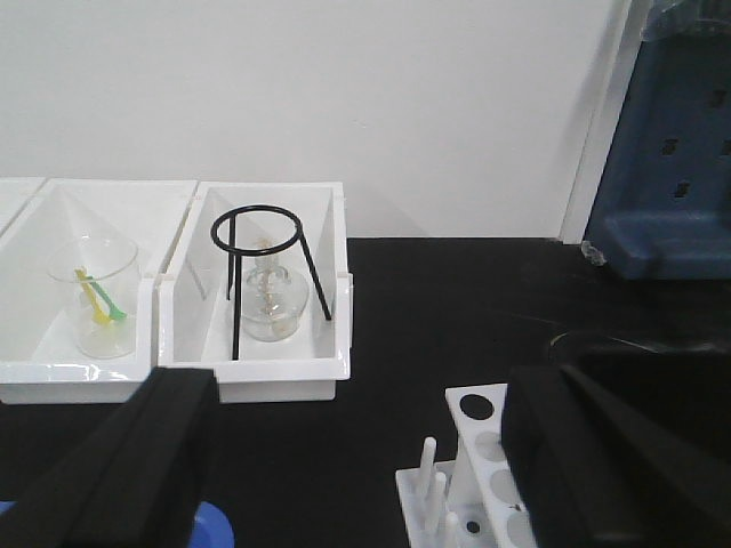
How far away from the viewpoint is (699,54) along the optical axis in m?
0.59

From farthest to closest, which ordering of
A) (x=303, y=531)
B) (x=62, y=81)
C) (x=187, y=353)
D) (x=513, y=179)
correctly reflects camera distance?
(x=513, y=179), (x=62, y=81), (x=187, y=353), (x=303, y=531)

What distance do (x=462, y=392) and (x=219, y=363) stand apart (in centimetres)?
19.4

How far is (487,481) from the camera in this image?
1.129 feet

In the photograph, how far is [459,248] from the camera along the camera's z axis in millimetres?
725

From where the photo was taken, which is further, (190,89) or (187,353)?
(190,89)

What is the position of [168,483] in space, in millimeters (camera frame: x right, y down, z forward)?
(-28, 32, 80)

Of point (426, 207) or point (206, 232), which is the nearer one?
point (206, 232)

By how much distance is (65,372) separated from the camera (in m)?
0.45

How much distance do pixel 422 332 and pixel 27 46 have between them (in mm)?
505

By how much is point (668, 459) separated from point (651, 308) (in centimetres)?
62.2

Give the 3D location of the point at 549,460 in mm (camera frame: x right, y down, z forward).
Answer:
(28, 31, 87)

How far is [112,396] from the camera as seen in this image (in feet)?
1.63

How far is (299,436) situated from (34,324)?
28.4cm

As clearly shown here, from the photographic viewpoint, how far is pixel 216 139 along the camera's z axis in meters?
0.65

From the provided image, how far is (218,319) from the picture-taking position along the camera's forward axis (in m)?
0.58

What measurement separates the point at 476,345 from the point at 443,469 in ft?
0.53

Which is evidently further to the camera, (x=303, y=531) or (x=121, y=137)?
(x=121, y=137)

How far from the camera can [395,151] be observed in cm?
67.2

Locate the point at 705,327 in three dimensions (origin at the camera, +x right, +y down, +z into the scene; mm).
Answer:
(366, 76, 613)

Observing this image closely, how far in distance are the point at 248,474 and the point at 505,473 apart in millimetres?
210

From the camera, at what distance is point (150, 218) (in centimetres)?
62.6

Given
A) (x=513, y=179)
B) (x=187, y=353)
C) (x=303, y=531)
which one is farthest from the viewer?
(x=513, y=179)
